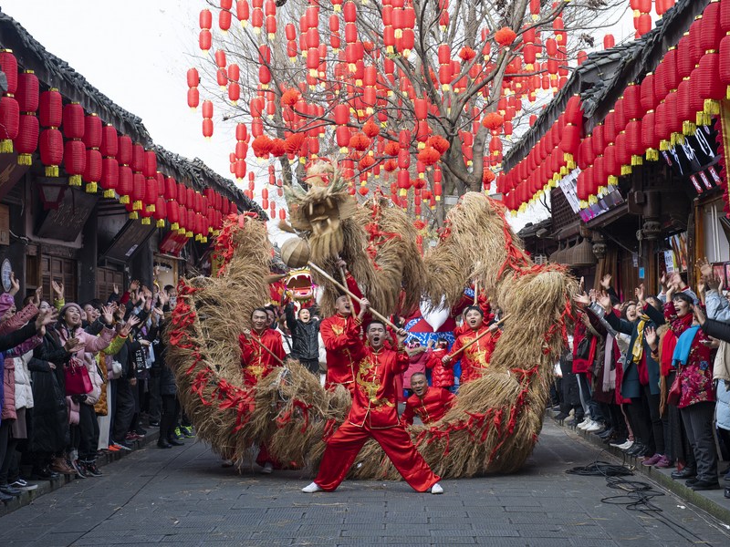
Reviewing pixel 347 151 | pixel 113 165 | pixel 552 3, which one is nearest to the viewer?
pixel 113 165

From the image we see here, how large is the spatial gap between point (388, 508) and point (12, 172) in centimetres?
636

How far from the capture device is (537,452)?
40.5ft

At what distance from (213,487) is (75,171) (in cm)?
421

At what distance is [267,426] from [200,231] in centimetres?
1001

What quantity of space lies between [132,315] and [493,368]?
414cm

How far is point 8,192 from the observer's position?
13084mm

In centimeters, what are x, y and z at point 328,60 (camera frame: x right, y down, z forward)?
(-78, -459, 2164)

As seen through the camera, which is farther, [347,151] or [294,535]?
[347,151]

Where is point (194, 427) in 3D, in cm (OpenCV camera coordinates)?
(-181, 164, 1068)

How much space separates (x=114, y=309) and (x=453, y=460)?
13.9 ft

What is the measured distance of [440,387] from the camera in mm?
11138

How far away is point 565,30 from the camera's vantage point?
57.2 feet

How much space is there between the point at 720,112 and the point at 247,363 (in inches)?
223

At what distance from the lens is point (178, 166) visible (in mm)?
17966

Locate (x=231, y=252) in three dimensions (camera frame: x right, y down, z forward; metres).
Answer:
(-1.60, -0.26, 12.01)

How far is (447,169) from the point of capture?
19.5 m

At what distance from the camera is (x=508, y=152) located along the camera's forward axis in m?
22.7

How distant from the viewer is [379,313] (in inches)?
417

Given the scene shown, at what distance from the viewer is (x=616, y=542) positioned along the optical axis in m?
7.08

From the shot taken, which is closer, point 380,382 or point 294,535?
point 294,535

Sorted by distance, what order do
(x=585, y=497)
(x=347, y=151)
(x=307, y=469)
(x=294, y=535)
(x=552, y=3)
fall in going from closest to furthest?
(x=294, y=535) < (x=585, y=497) < (x=307, y=469) < (x=347, y=151) < (x=552, y=3)

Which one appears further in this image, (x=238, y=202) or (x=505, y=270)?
(x=238, y=202)
